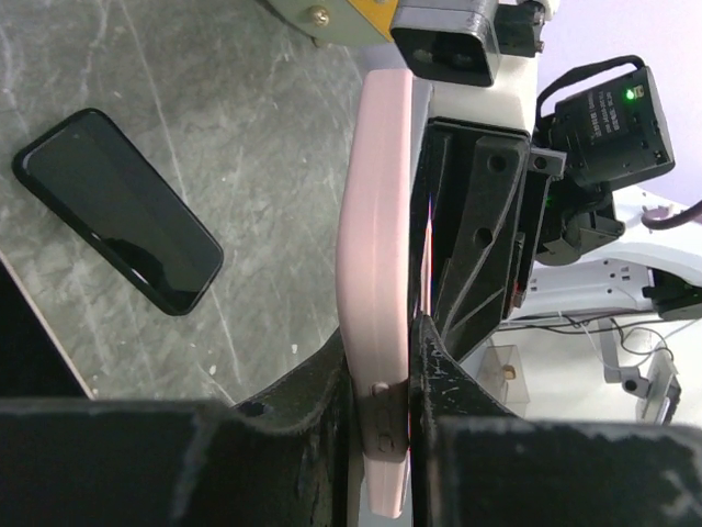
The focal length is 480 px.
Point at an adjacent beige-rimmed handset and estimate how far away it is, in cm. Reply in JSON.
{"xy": [377, 192], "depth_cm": 8.2}
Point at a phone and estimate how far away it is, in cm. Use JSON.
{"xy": [83, 169], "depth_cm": 31.2}
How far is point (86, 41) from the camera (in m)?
0.337
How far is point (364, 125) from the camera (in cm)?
9.2
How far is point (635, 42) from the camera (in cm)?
66.3
